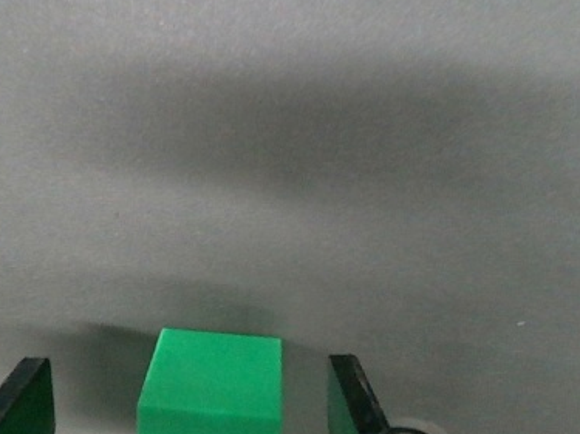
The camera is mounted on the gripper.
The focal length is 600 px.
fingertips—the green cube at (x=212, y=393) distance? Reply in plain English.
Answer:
The green cube at (x=212, y=393) is located 19 millimeters from the end effector's fingertips.
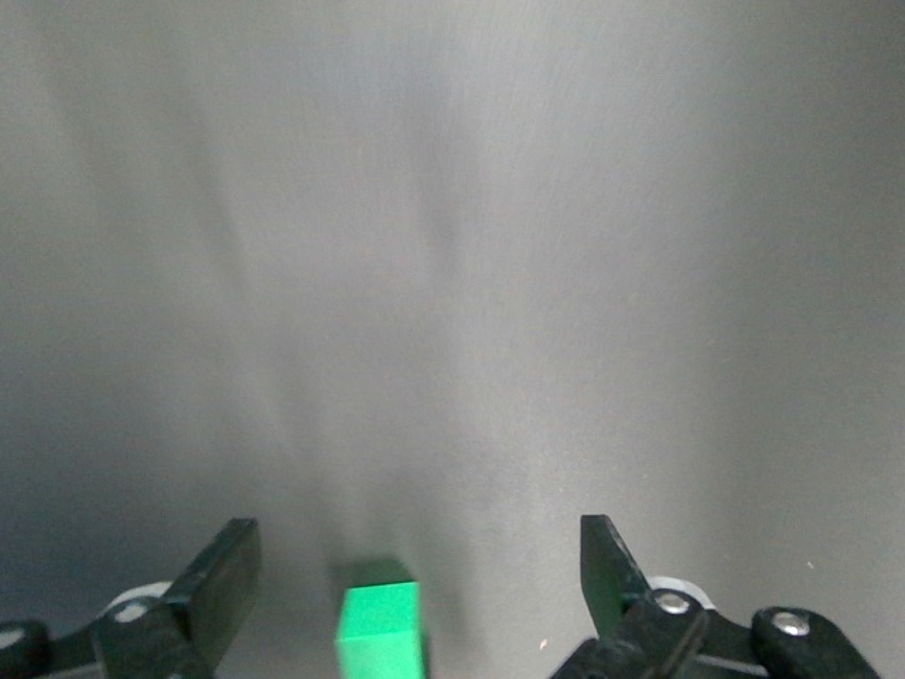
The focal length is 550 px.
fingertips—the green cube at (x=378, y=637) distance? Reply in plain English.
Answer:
The green cube at (x=378, y=637) is located 118 millimeters from the end effector's fingertips.
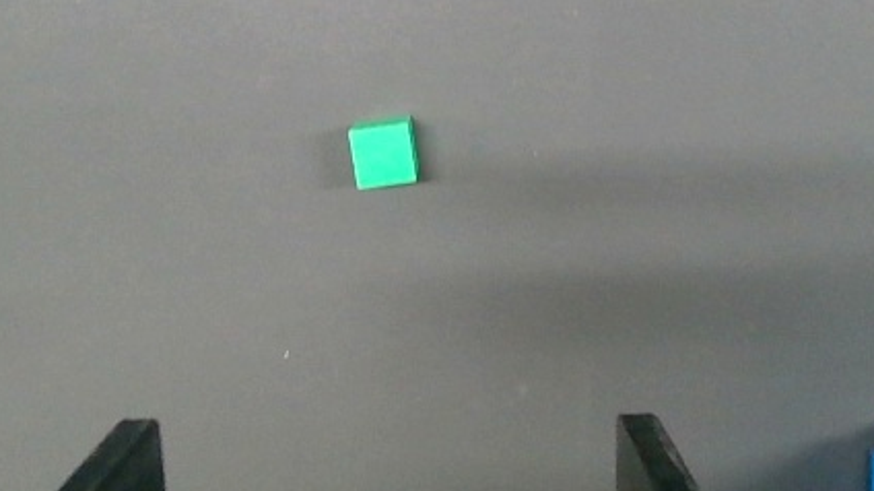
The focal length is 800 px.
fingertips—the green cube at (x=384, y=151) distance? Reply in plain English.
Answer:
The green cube at (x=384, y=151) is located 316 millimeters from the end effector's fingertips.
